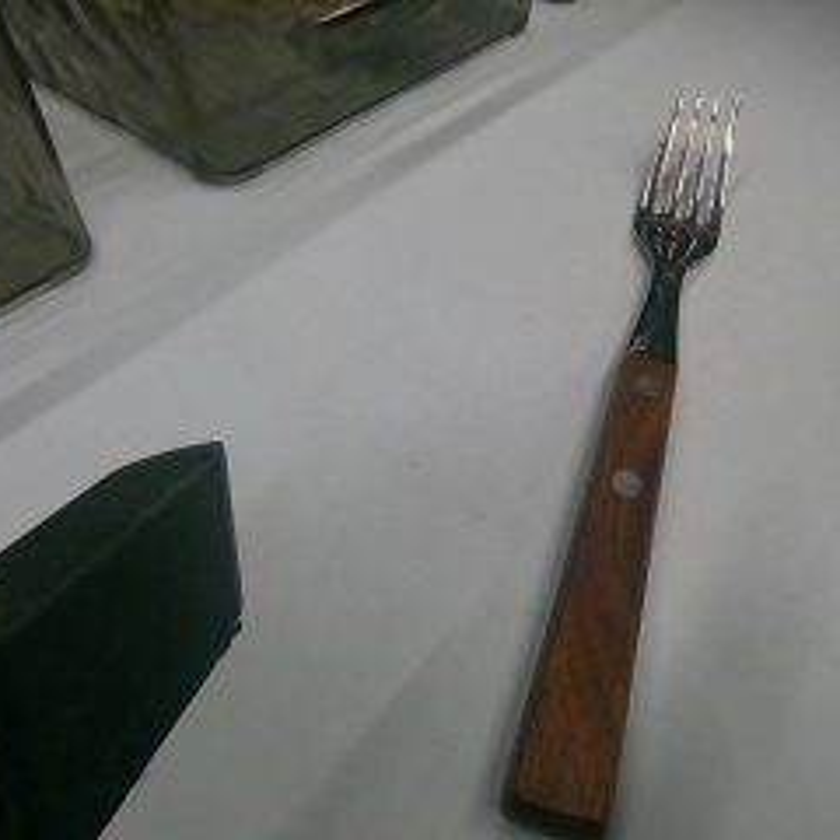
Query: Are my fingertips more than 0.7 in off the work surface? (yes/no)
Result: yes
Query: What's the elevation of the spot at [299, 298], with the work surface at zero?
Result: 0.0 in
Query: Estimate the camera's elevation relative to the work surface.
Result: 5.1 in
